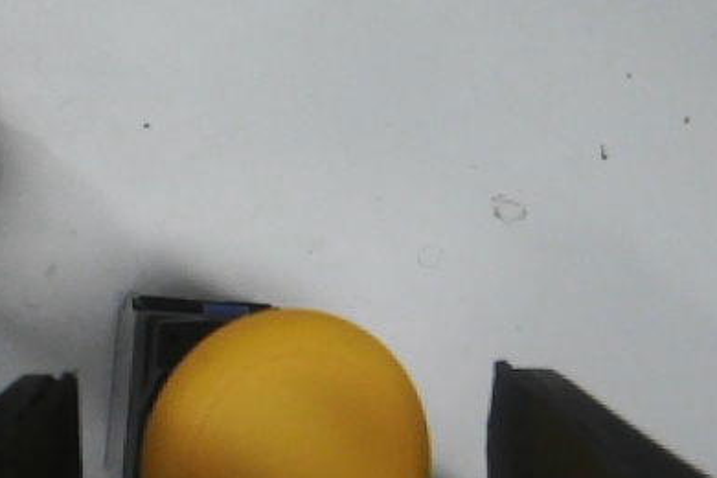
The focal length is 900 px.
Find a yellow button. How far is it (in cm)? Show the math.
Location: (285, 466)
Edges: (142, 463), (429, 463)
Span in the image = 429 − 142 = 287 px
True span ≈ 3.8 cm
Depth = focal length × true span / span in the image = 900 × 3.8 / 287 = 11.9 cm
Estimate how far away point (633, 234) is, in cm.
22.4
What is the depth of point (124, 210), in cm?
18.6
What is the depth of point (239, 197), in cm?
19.3
